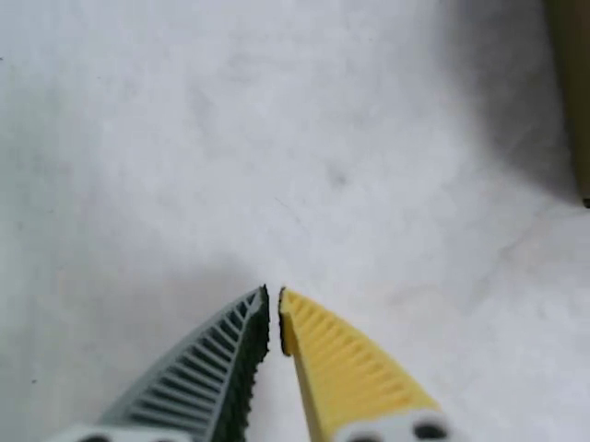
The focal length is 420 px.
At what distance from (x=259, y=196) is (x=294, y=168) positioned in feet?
0.06

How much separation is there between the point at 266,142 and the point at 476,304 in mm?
109

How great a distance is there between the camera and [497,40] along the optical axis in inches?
7.14

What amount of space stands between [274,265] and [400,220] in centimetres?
5.5

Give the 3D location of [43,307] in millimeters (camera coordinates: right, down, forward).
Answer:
(-109, 37, 180)

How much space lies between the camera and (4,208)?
0.18 m

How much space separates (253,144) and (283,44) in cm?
4.8

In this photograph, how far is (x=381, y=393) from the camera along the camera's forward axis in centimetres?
9.2

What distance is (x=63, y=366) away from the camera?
0.17m

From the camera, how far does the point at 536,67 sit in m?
0.18

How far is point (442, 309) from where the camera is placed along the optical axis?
168mm

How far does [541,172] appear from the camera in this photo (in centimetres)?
17.5

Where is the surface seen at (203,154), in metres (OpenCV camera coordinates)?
(-0.040, -0.030, 0.181)

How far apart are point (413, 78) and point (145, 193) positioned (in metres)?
0.13

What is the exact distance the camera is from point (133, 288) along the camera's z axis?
17.8 cm

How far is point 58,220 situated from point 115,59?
7.7 cm

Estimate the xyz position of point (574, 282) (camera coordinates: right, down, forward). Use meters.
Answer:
(0.112, 0.024, 0.168)

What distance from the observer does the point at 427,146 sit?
17.5 centimetres
